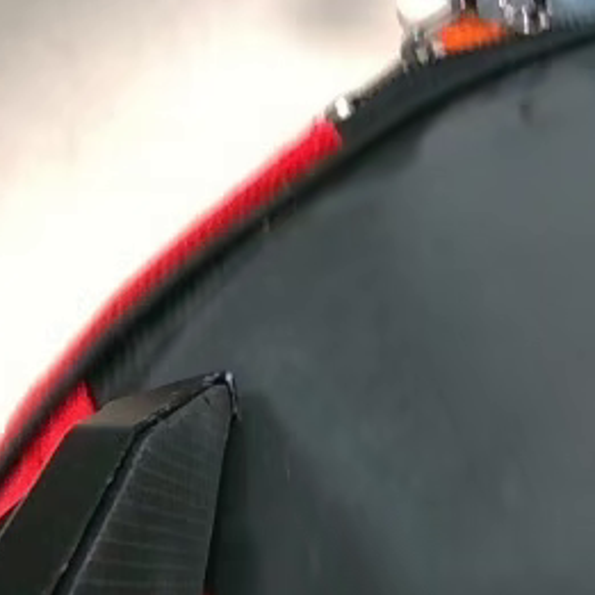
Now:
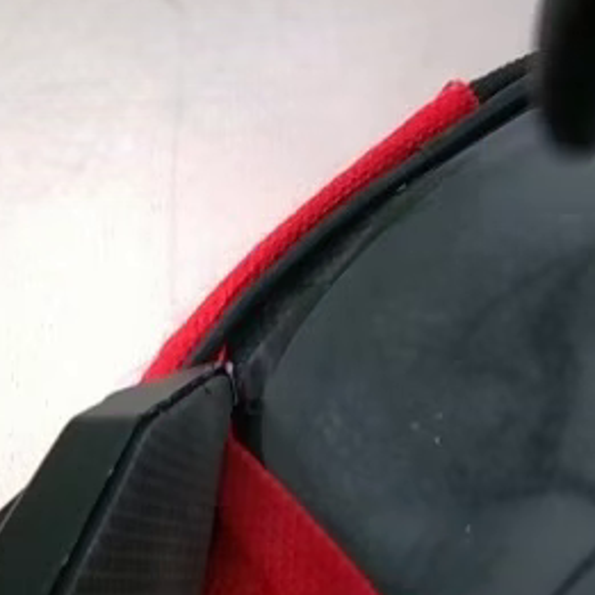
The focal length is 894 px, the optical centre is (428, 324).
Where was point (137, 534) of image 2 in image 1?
on the gripper
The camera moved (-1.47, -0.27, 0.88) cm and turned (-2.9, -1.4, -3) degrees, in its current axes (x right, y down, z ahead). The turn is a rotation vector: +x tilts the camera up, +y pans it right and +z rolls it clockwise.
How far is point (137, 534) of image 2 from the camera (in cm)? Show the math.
Match in image 1: it moves with the camera, so can't triangulate
Estimated depth ≈ 7.2 cm
